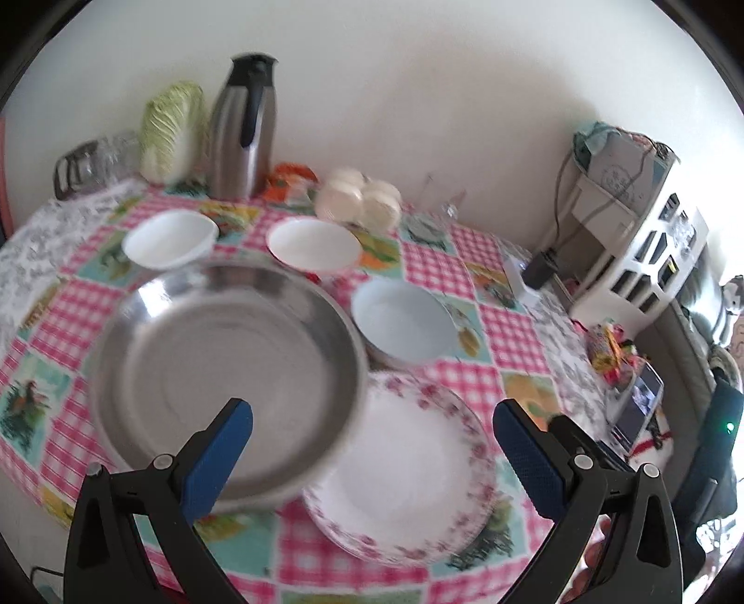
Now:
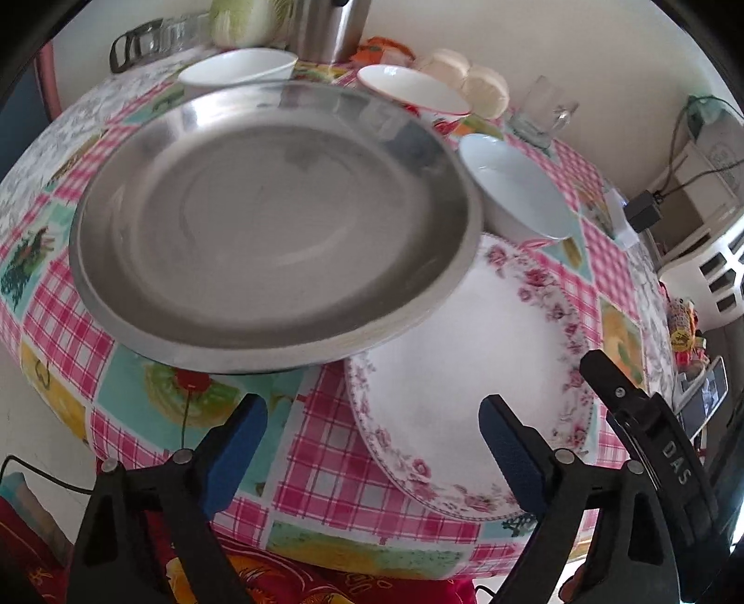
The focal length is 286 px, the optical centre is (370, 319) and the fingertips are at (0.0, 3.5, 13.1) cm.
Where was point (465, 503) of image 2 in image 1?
[405, 557]
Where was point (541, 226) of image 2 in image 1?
[427, 351]
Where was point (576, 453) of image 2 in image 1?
[491, 506]
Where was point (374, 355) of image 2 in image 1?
[317, 481]
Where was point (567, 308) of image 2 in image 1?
[460, 405]
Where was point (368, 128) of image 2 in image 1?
[281, 301]
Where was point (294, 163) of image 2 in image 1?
[234, 345]
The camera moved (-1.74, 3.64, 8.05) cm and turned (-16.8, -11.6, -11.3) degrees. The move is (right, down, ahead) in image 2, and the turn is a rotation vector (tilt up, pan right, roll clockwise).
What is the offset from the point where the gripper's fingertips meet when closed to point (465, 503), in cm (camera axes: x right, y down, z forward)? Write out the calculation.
Same point in image 1: (405, 557)
Lens distortion: too large to triangulate
Depth by eye ≈ 11.8 cm
Right of the camera ≈ 4.8 cm
Down from the camera ≈ 9.4 cm
Offset = (right, down, depth) - fingertips = (4.8, 9.4, 11.8) - (0.0, 3.5, 13.1) = (4.8, 5.9, -1.3) cm
If I closed now, would that point be between the fingertips? no
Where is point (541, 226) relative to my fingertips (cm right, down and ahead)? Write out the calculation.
Same point in image 1: (427, 351)
Lens distortion: too large to triangulate
Depth by eye ≈ 19.8 cm
Right of the camera ≈ 14.2 cm
Down from the camera ≈ -7.8 cm
Offset = (right, down, depth) - fingertips = (14.2, -7.8, 19.8) - (0.0, 3.5, 13.1) = (14.2, -11.3, 6.7) cm
If I closed now, would that point be between the fingertips? no
